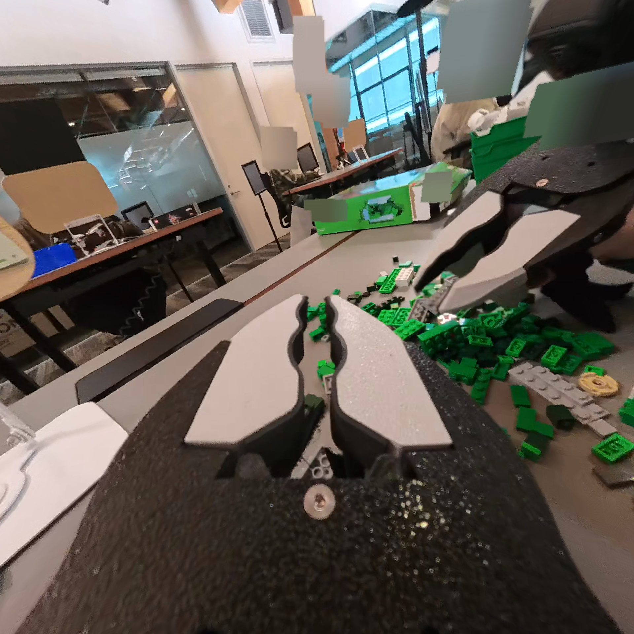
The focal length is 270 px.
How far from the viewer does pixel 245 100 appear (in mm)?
3907

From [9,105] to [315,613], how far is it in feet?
5.455

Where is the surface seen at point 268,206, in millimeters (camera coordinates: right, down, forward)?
(-791, -1800, 4321)

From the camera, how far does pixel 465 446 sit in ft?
0.207

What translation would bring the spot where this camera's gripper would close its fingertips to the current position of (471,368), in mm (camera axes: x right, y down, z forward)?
(110, 46, 46)

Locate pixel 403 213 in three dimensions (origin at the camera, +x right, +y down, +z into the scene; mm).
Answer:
(179, -214, 551)

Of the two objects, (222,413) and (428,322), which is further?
(428,322)

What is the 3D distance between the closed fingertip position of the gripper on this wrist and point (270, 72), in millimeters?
5484

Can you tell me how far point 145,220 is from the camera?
197.4cm

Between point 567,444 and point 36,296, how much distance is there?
5.649 feet

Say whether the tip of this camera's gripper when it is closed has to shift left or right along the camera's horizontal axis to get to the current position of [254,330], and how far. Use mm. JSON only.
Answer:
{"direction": "left", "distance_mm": 24}

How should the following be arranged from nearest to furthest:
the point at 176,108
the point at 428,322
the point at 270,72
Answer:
1. the point at 428,322
2. the point at 176,108
3. the point at 270,72

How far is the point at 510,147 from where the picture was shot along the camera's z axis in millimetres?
424

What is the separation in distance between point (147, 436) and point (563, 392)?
0.209m

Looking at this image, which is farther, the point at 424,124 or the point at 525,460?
the point at 424,124

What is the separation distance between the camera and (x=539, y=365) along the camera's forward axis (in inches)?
7.24

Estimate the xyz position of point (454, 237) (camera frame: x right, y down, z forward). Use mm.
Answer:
(108, -62, 208)

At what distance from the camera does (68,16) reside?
8.387 feet

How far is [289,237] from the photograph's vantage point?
175.93 inches

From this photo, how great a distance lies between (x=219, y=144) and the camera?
12.269 ft

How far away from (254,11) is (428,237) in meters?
5.418

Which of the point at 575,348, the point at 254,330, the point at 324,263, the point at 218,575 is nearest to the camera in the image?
the point at 218,575

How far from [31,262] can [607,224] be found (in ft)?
1.480

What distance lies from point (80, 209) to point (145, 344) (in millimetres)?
1250

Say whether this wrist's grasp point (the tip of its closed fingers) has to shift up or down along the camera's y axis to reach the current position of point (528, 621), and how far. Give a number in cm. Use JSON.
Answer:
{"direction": "down", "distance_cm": 5.2}

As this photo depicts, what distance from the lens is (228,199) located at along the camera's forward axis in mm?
3931

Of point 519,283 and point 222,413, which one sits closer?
point 222,413
